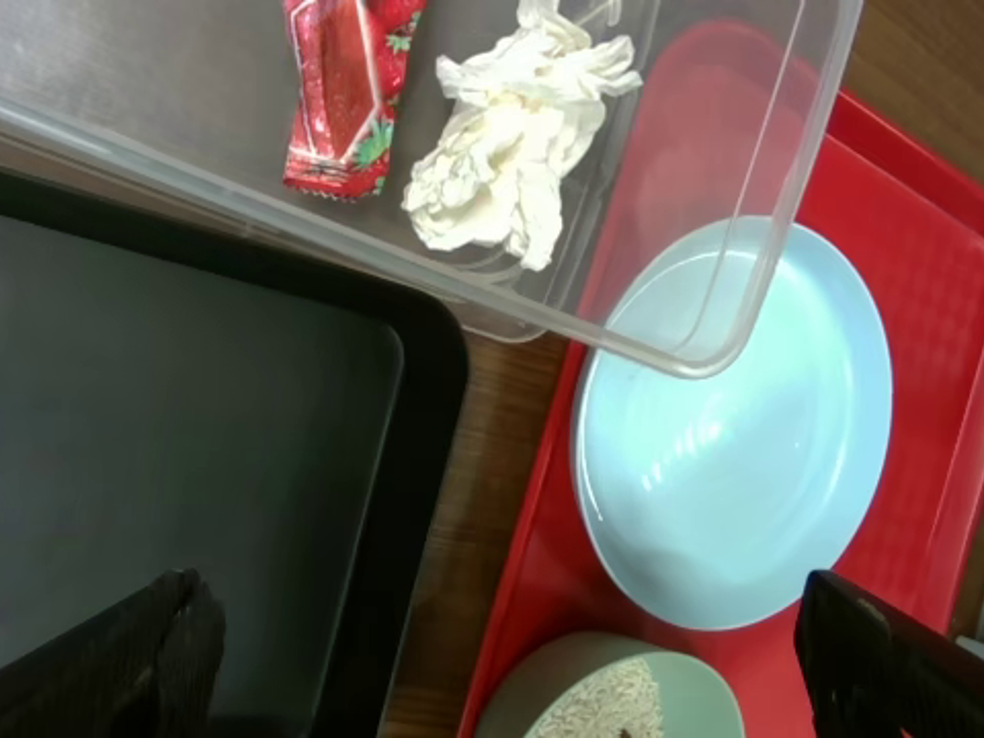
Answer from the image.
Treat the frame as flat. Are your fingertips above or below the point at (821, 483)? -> Below.
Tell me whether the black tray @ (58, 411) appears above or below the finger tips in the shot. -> Above.
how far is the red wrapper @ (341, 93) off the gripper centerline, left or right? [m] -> Left by 0.052 m.
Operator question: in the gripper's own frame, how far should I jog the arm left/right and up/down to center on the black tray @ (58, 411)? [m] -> Left by 0.135 m, then down by 0.026 m.
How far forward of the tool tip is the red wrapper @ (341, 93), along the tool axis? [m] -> 0.152 m.
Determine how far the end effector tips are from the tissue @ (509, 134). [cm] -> 15.9 cm.
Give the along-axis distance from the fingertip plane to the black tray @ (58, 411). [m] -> 0.102 m.
